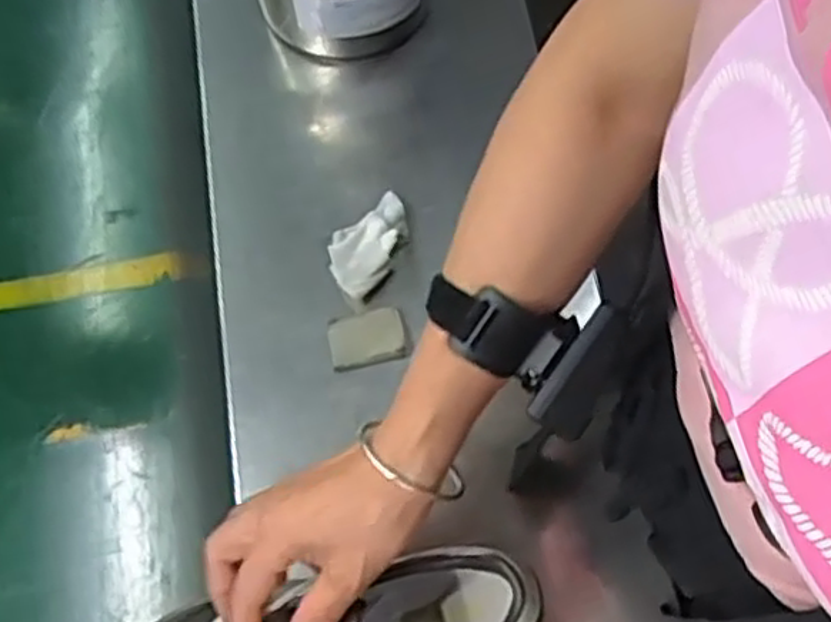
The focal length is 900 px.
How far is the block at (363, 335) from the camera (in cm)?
62.8
